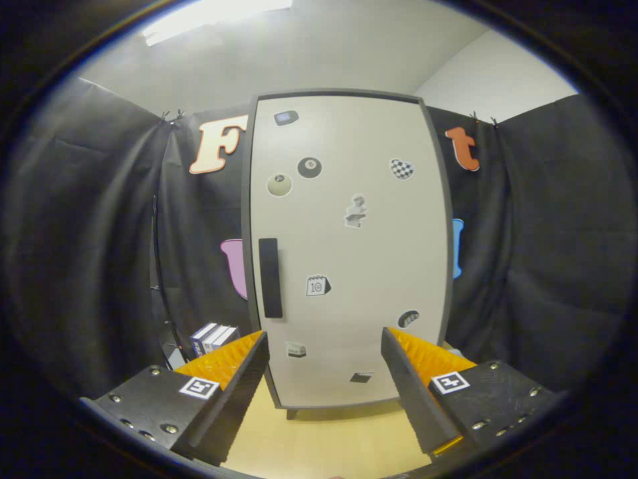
how far away is point <173, 179> from point <482, 176>
Use inches. Round it.
~59 inches
how far away is point <224, 289> from point <456, 155>
Use inches. Round it.
~51 inches
how far away is point <471, 184> from point <193, 197>
Use inches. Round it.
~51 inches
From the camera, how far is point <456, 155>, in inches? Round it.
~33 inches
What distance is point <193, 197> from the camera at, in inches? Round it.
~33 inches
